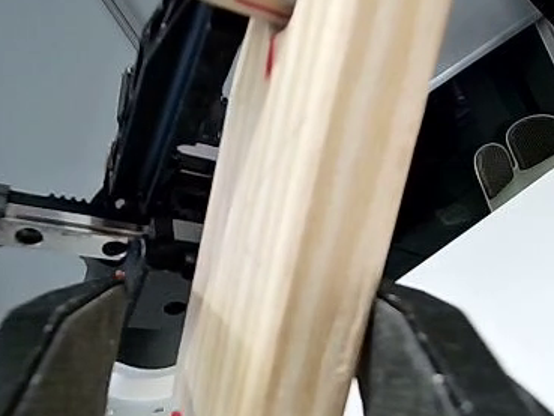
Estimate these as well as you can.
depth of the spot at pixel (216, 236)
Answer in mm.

~110 mm.

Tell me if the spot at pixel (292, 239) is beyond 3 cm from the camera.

Yes.

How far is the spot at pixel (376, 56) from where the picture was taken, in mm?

~75 mm.

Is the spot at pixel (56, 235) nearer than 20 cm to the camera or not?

Yes.

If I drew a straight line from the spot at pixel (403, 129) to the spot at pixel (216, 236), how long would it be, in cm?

~5.1 cm.

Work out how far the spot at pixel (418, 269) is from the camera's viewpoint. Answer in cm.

~60.3 cm.

